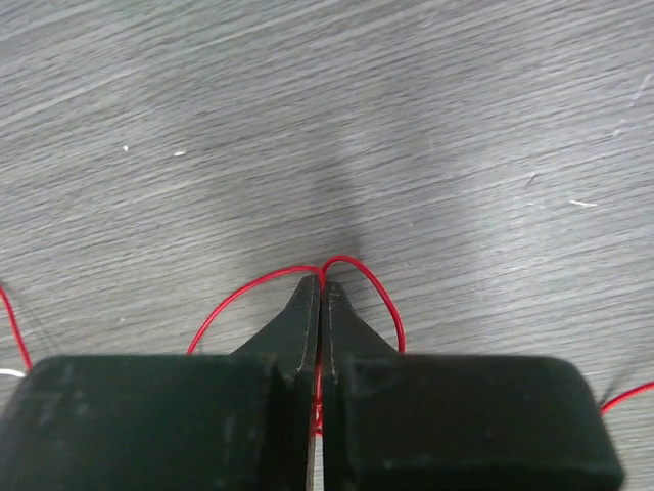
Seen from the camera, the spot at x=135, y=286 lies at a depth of 162 millimetres.
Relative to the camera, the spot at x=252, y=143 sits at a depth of 144 millimetres.
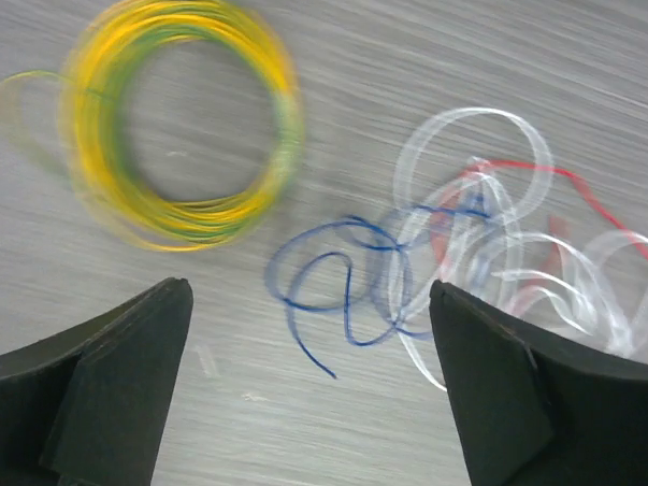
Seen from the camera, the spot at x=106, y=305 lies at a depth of 246 millimetres.
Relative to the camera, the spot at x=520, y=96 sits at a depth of 252 millimetres.
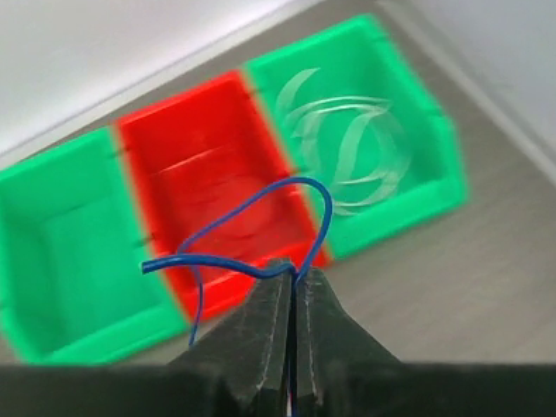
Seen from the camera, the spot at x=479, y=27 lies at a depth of 539 millimetres.
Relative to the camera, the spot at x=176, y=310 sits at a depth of 422 millimetres.
